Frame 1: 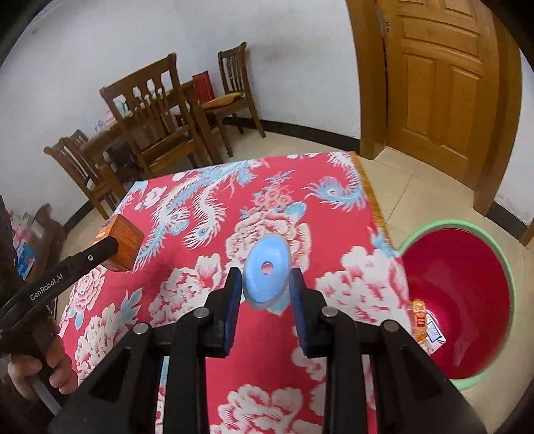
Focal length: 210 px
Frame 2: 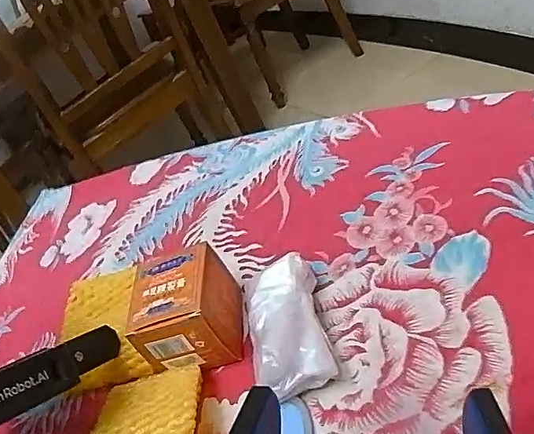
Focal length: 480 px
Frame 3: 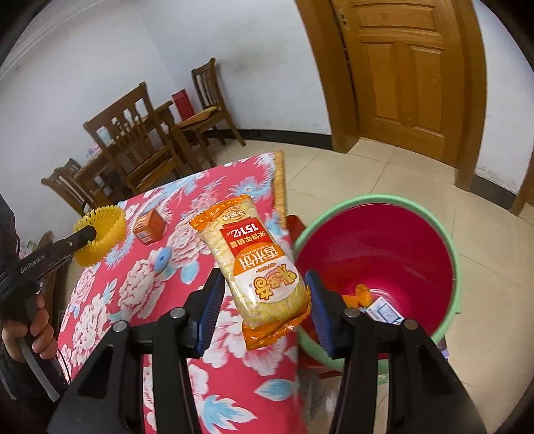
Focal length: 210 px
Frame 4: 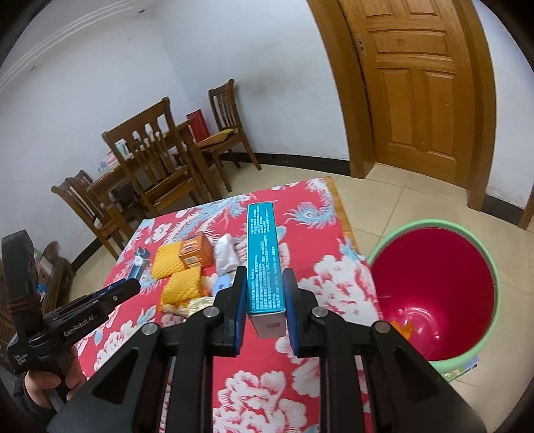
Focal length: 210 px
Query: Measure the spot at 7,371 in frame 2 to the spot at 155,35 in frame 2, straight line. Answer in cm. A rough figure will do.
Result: 110
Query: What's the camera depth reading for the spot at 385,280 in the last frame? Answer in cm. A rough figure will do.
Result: 34
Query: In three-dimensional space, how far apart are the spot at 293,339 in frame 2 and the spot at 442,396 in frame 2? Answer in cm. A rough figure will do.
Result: 7
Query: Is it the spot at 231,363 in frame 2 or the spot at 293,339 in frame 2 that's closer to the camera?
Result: spot at 293,339 in frame 2
